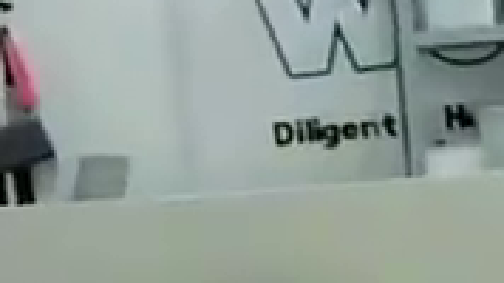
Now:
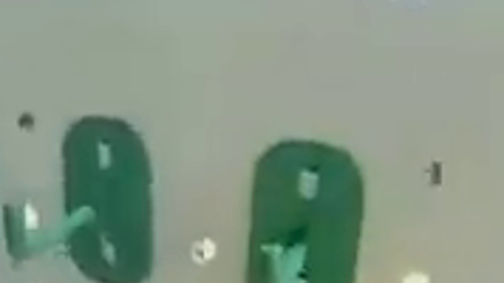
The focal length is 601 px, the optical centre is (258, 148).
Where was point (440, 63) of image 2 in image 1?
[343, 247]
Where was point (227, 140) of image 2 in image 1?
out of view
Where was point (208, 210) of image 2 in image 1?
out of view
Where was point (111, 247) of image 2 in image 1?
out of view
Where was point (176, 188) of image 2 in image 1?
out of view
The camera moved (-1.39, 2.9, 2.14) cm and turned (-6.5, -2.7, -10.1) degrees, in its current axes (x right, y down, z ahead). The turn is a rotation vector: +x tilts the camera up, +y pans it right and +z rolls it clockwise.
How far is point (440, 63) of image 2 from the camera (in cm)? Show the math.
Same point in image 1: (343, 247)
Lens distortion: too large to triangulate
Depth by eye: about 11.9 cm
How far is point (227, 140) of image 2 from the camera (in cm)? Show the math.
Same point in image 1: out of view, so can't triangulate
Depth by eye: about 13.5 cm
